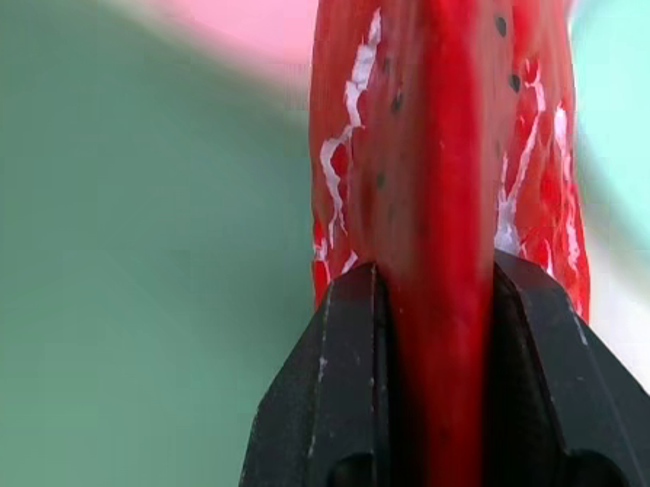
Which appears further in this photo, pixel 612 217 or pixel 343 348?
pixel 612 217

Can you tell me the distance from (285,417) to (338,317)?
13 millimetres

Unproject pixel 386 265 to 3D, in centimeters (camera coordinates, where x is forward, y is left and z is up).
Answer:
(7.4, -0.8, -0.3)

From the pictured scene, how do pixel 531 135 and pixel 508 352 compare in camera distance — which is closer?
pixel 508 352

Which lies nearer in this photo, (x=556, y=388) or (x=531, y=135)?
(x=556, y=388)

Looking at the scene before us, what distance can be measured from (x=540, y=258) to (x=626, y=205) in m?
0.120

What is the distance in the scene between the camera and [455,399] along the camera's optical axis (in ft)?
0.215

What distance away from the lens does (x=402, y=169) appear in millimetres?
69

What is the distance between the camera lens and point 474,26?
0.064 metres

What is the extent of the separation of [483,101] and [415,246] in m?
0.019

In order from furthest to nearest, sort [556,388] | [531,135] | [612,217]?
[612,217] → [531,135] → [556,388]

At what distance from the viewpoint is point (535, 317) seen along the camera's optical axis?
0.064 meters

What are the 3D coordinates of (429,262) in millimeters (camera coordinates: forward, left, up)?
(65, -12, -2)

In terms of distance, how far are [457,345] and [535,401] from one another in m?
0.010

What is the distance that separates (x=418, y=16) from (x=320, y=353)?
40mm

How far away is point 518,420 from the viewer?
63mm

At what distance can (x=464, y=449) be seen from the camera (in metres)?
0.066

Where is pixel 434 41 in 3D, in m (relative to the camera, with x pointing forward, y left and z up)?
(0.063, -0.012, 0.023)

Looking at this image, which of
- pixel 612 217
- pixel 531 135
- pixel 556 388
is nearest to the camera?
pixel 556 388

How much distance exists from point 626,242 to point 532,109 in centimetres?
12.5

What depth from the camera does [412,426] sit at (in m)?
0.069

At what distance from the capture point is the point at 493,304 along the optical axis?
6.9 centimetres

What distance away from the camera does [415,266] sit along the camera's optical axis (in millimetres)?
67
